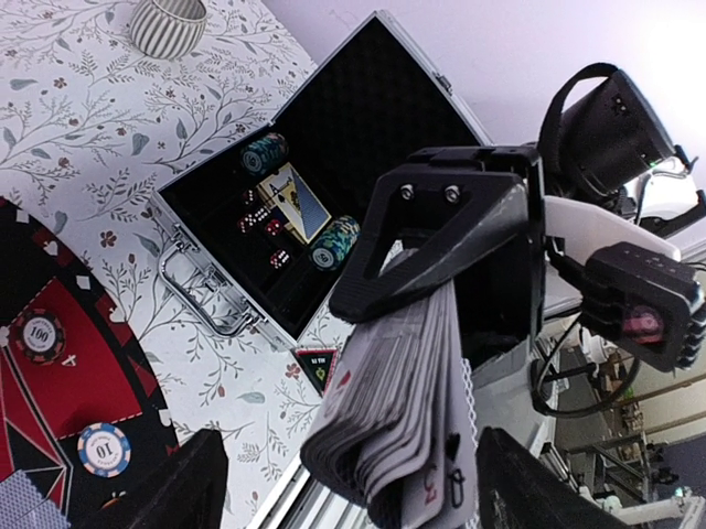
1. Teleop check — nudging the hand 16 cm forward, would it still be short of the case?
yes
2. Left or right: which way must the jaws travel to line up with the case? Reply in plain English.
Relative to my fingers, the case is on my right.
